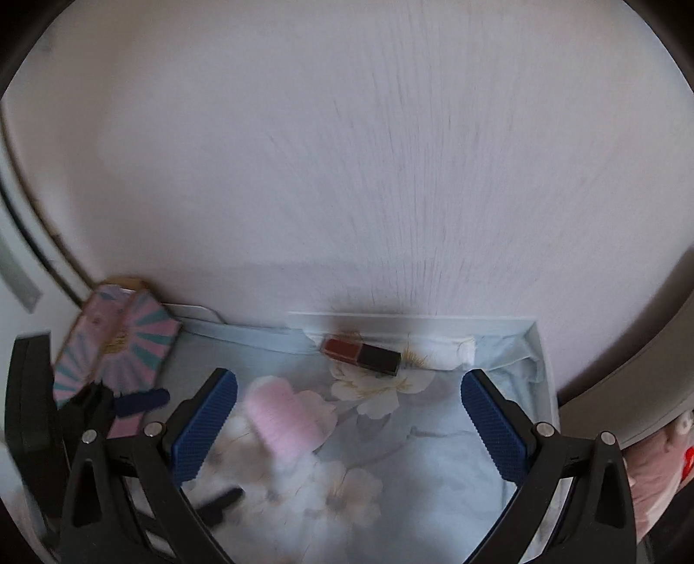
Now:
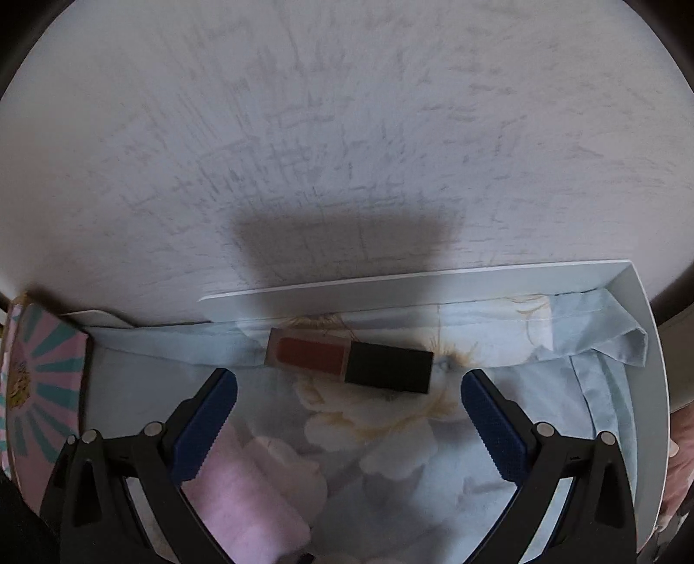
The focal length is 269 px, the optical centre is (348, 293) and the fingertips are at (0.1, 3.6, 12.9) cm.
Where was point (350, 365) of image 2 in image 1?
[360, 357]
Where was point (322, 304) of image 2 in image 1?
[351, 325]
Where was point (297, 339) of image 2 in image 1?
[337, 340]
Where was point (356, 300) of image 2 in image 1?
[368, 325]
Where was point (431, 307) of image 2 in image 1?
[405, 334]
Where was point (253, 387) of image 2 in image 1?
[306, 364]
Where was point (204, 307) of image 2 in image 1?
[286, 318]
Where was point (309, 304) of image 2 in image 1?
[344, 324]
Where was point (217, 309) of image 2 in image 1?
[293, 321]
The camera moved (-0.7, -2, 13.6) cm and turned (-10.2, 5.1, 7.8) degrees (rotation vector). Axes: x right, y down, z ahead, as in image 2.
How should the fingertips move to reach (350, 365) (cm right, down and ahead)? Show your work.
Match in image 1: (360, 357)
Lens distortion: small
Without the rotation = (360, 357) rotated by (10.2, -5.1, -7.8) degrees = (341, 307)
Shift in y = 307 − 365 = -58 px
Pixels from centre = 307 − 293 = 14 px
Depth = (focal length × move down − pixels from centre × move ahead) / shift = (269 × (-2) − 14 × 13.6) / (-58) = (-538 − 190.4) / (-58) = -728.4 / (-58) = 12.6 cm
Right of the camera = (x − centre x) × depth / focal length = (350 − 348) × 12.6 / 269 = 0.1 cm
Down from the camera = (y − centre y) × depth / focal length = (365 − 293) × 12.6 / 269 = 3.4 cm
Offset = (right, down, depth) − fingertips = (0.1, 3.4, 12.6) − (0.1, 3.6, 12.9) = (0.0, -0.2, -0.3) cm
Would the fingertips close on that exact spot? yes
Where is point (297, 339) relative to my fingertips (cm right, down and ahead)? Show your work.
Match in image 1: (337, 340)
Lens distortion: small
Without the rotation = (337, 340) rotated by (10.2, -5.1, -7.8) degrees = (316, 295)
Shift in y = 295 − 339 = -44 px
Pixels from centre = 295 − 293 = 2 px
Depth = (focal length × move down − pixels from centre × move ahead) / shift = (269 × (-2) − 2 × 13.6) / (-44) = (-538 − 27.2) / (-44) = -565.2 / (-44) = 12.8 cm
Right of the camera = (x − centre x) × depth / focal length = (297 − 348) × 12.8 / 269 = -2.4 cm
Down from the camera = (y − centre y) × depth / focal length = (339 − 293) × 12.8 / 269 = 2.2 cm
Offset = (right, down, depth) − fingertips = (-2.4, 2.2, 12.8) − (0.1, 3.6, 12.9) = (-2.5, -1.4, -0.1) cm
Would the fingertips close on that exact spot? maybe
